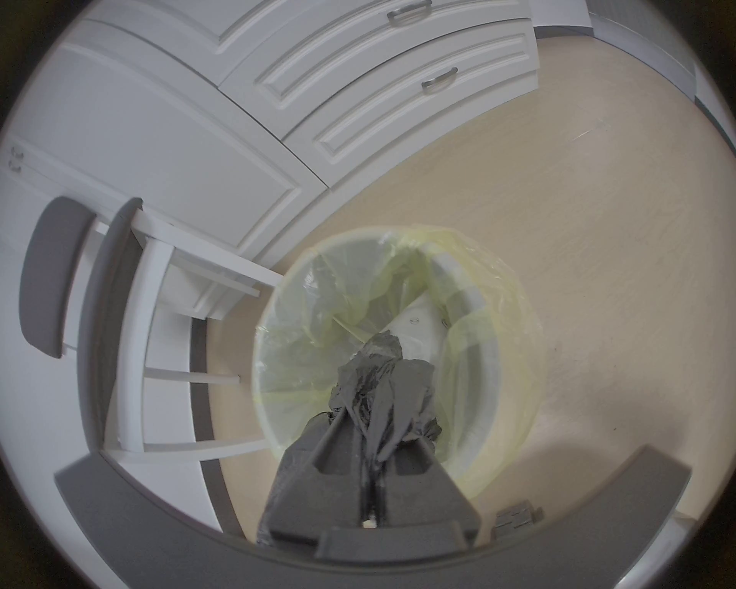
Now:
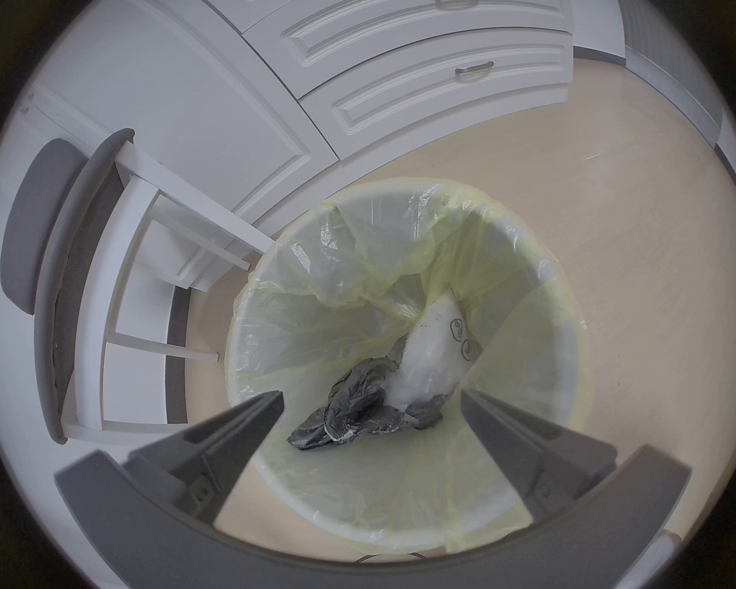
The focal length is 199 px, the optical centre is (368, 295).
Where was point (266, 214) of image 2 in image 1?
[267, 247]
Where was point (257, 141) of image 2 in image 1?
[250, 182]
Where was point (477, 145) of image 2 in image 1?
[455, 152]
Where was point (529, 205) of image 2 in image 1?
[509, 205]
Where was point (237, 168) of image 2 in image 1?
[236, 208]
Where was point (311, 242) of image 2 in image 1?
[300, 285]
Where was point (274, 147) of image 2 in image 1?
[267, 185]
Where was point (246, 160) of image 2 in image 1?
[243, 199]
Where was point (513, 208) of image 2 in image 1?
[493, 211]
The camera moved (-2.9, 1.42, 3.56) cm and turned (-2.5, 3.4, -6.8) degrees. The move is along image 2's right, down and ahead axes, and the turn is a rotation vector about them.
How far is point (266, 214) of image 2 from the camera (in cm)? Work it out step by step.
Match in image 1: (267, 247)
Lens distortion: too large to triangulate
Depth: about 52.8 cm
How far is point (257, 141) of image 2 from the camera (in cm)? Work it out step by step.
Match in image 1: (250, 182)
Lens distortion: too large to triangulate
Depth: about 33.7 cm
